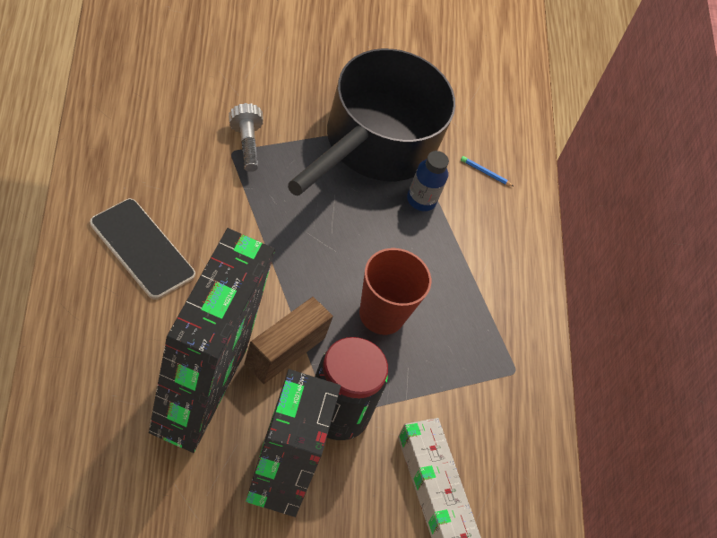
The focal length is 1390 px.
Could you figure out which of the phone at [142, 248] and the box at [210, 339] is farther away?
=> phone
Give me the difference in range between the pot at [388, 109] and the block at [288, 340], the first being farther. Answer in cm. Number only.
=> 32
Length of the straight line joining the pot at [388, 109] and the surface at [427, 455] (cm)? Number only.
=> 58
